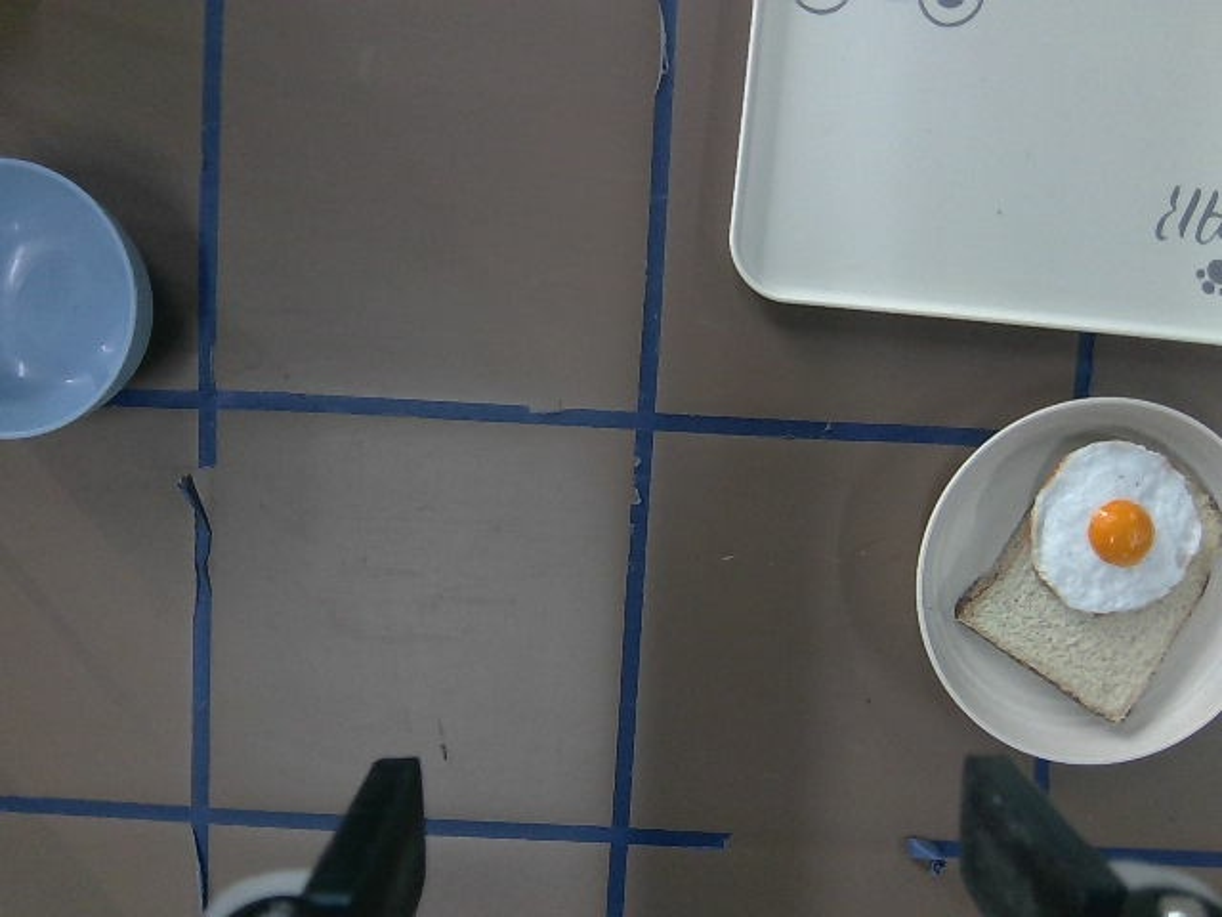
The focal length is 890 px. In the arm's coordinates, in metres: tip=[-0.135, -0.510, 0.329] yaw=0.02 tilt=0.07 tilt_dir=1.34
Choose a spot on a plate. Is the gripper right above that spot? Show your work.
Plate: at (995, 698)
Spot straight below the gripper: (633, 541)
Error right in the image ~ 0.198 m
Error up in the image ~ -0.090 m
Image right, in the arm's axes = (cos(yaw), sin(yaw)) = (cos(0.02), sin(0.02)) = (1.000, 0.020)
Image up, in the arm's axes = (-sin(yaw), cos(yaw)) = (-0.020, 1.000)
Move = error right * image right + error up * image up = 0.198 * (1.000, 0.020) + (-0.090) * (-0.020, 1.000) = (0.200, -0.086) m
Goal = tip + move = (-0.135, -0.510) + (0.200, -0.086) = (0.065, -0.596) m
Distance to move = sqrt(0.200**2 + (-0.086)**2) = 0.218 m
Lined up (within 0.02 m)? 0.218 >= 0.02, so no
